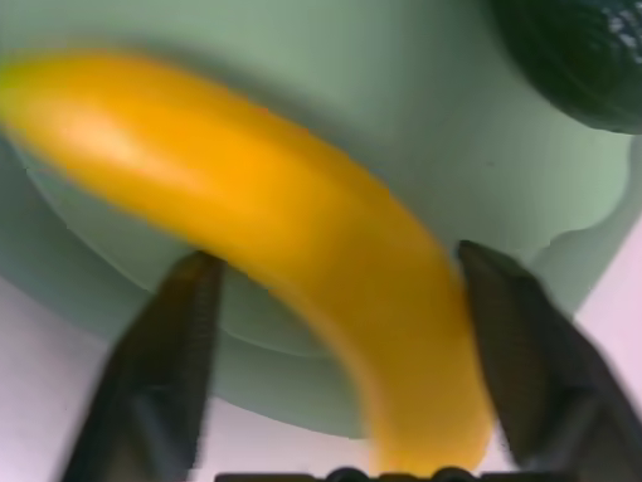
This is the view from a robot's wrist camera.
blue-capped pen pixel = Not found
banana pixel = <282, 215>
